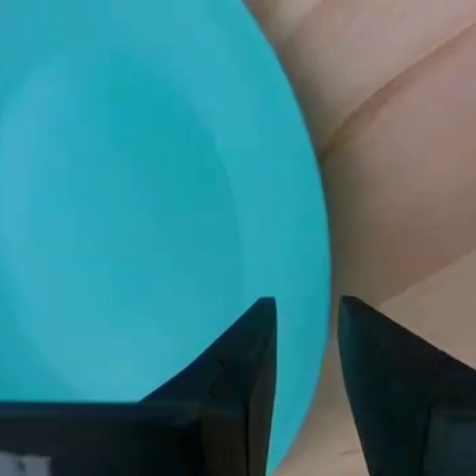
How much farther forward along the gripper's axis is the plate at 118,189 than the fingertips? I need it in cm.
Approximately 8.1 cm.
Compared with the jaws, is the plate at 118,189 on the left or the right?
Left.
